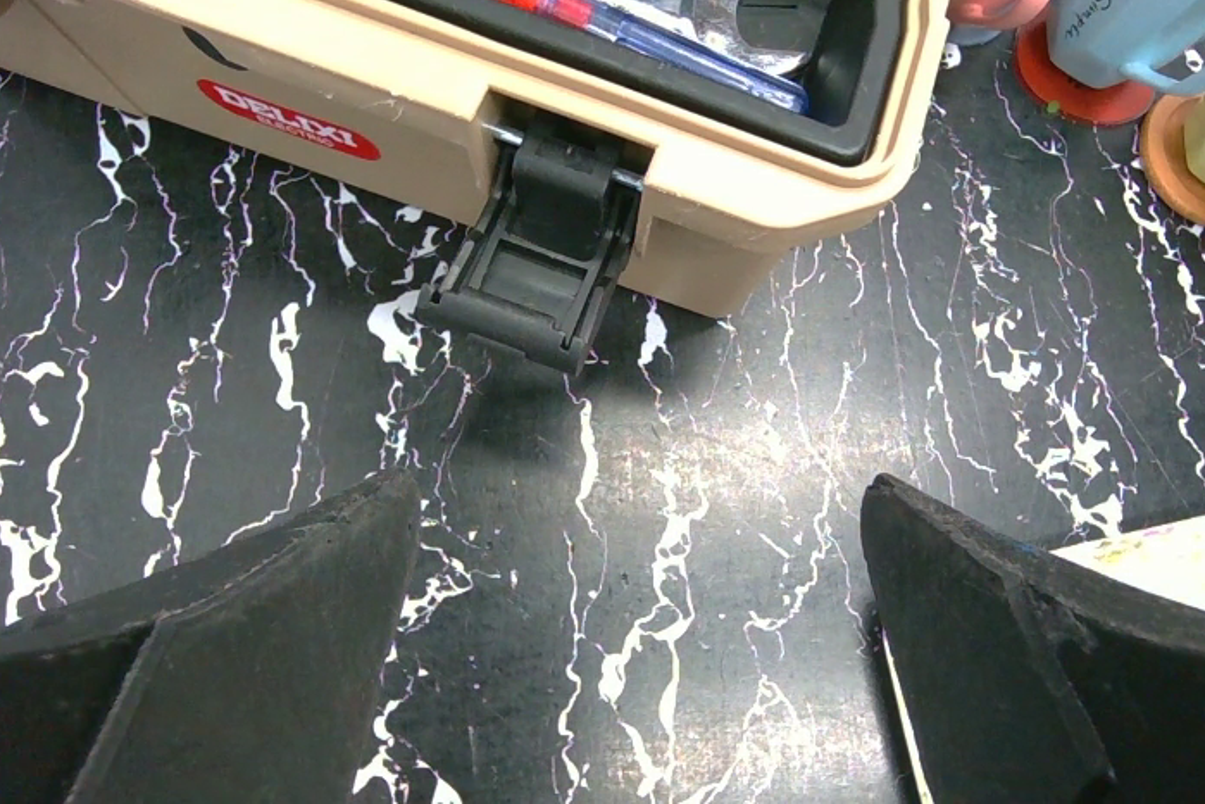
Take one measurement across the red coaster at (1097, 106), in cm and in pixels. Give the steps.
Actual span ≈ 8.0 cm
Edge pixels: (1016, 47), (1134, 118)
Span in pixels = √((1134 - 1016)² + (118 - 47)²) = 138 px
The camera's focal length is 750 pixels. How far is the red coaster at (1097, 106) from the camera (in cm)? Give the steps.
Distance from the camera = focal length × actual span / span in pixels = 750 × 8.0 / 138 = 43.5 cm
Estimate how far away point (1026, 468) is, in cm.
37.9
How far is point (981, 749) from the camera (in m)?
0.097
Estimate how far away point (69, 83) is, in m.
0.349
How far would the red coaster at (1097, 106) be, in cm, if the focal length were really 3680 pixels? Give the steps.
Distance from the camera = focal length × actual span / span in pixels = 3680 × 8.0 / 138 = 213.3 cm
